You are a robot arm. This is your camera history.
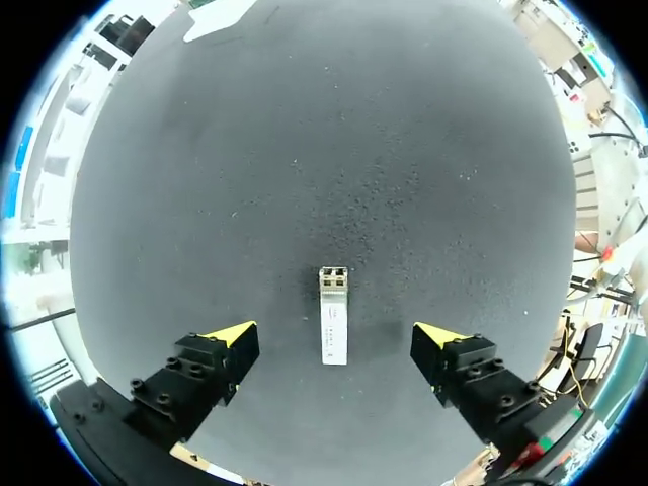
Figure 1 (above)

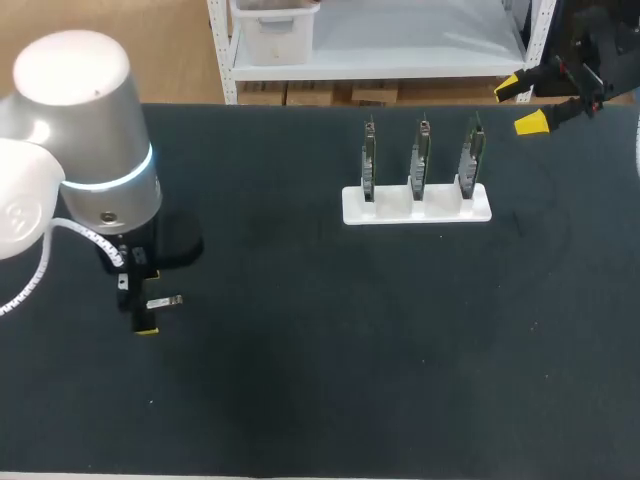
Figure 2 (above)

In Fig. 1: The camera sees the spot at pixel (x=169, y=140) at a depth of 4.5 inches.
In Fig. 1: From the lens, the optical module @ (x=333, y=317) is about 4.1 inches away.
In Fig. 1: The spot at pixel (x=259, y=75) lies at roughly 4.4 inches from the camera.
